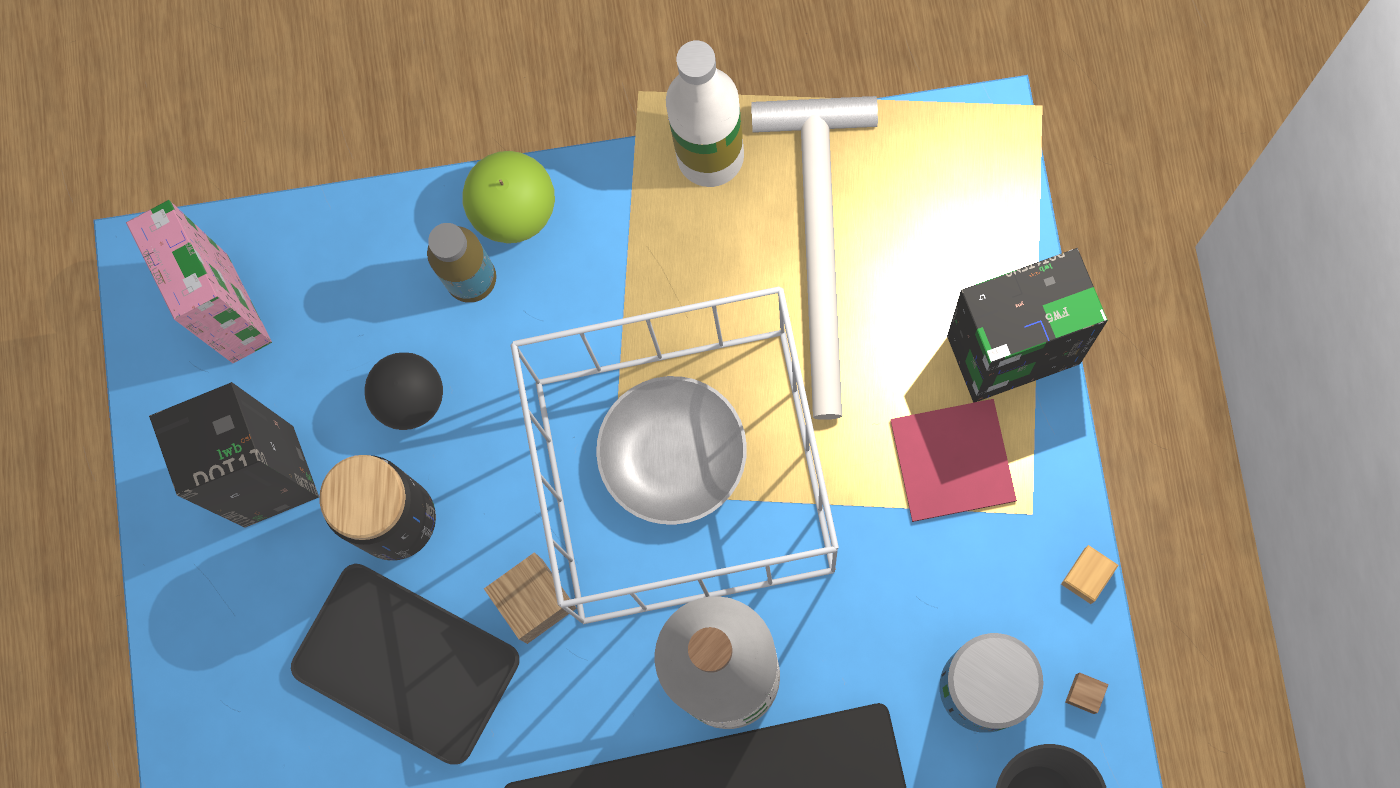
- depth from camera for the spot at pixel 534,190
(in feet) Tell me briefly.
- Depth: 5.5 feet.
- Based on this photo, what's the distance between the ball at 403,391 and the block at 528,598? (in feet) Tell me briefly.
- About 0.7 feet, straight-line.
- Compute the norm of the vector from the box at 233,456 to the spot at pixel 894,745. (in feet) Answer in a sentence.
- It comes to 1.9 feet.
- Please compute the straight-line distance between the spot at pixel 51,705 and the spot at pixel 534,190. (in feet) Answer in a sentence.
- It comes to 3.8 feet.
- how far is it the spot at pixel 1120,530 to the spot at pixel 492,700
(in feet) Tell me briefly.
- About 3.4 feet apart.
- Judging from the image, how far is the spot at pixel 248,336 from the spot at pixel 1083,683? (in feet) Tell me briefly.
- About 2.5 feet apart.
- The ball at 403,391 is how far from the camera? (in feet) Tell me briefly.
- Approximately 5.4 feet.
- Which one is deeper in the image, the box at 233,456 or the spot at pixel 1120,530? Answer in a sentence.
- The spot at pixel 1120,530 is further.
